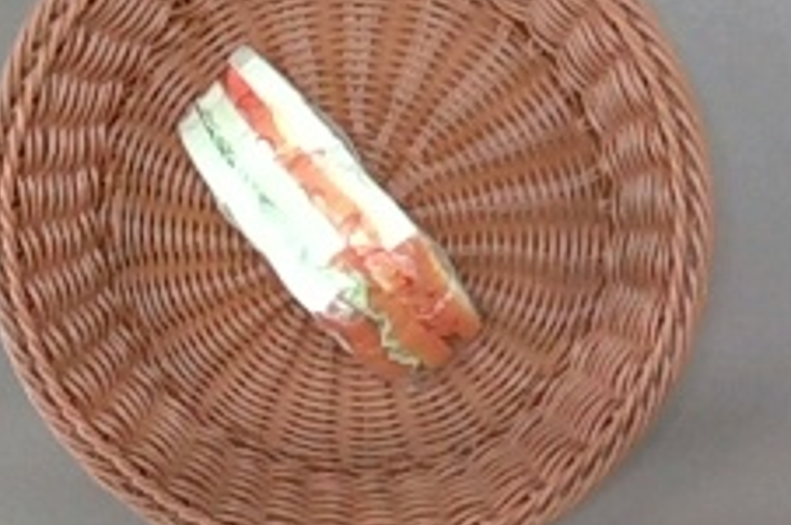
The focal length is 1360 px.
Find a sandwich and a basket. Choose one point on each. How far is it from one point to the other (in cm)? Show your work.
Sandwich: pixel (320, 211), depth ≈ 48.9 cm
Basket: pixel (145, 425), depth ≈ 58.5 cm
Offset in the image plane ≈ 11.6 cm
Depth offset = 58.5 - 48.9 = 9.6 cm
Distance = √(offset in the image plane² + depth offset²) = √(11.6² + 9.6²) = 15.1 cm
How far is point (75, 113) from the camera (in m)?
0.559
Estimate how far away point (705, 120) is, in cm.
58.4
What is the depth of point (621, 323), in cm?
57.4
